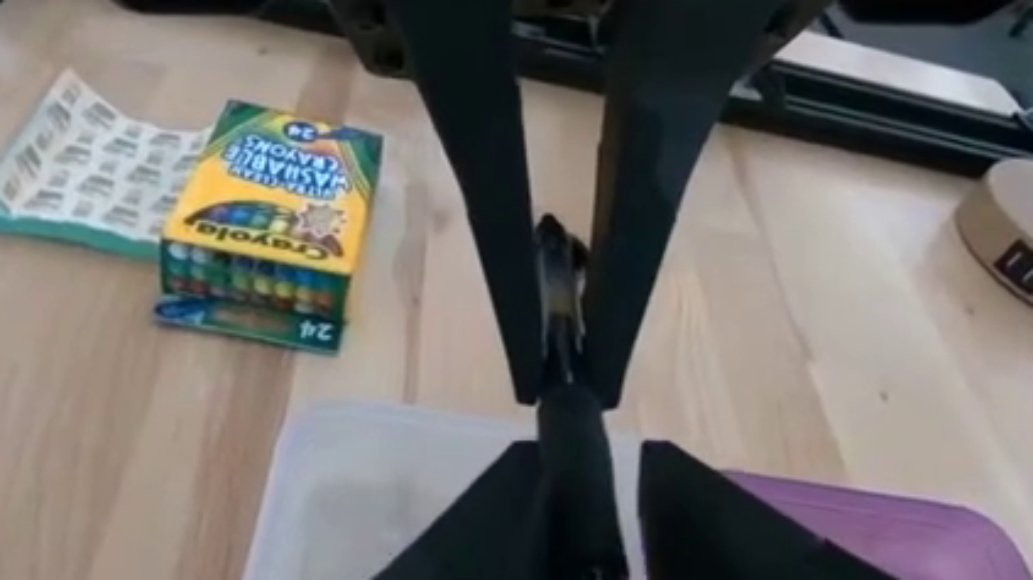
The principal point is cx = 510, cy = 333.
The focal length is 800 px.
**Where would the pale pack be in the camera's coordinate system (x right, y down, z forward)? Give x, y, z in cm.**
(-18.4, -7.2, 32.8)

